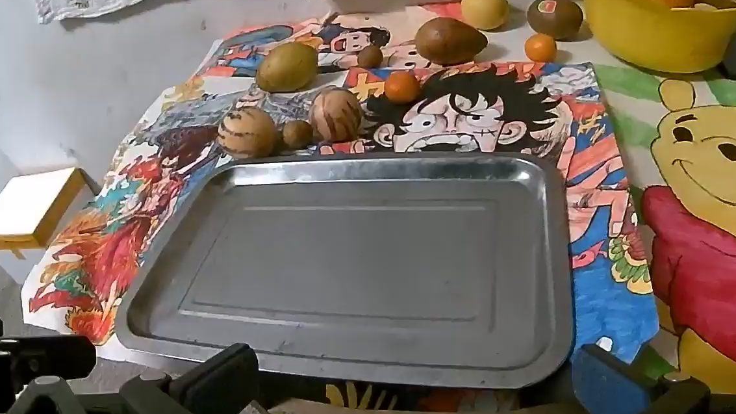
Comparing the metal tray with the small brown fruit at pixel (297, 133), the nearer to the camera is the metal tray.
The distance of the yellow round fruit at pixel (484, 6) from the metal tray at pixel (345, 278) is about 0.388 m.
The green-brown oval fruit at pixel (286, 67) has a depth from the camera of 0.487 m.
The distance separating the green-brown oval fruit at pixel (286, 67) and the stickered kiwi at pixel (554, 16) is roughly 0.303 m.
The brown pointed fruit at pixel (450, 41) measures 0.068 m across.
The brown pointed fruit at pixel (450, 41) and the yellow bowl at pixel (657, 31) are 0.212 m apart.
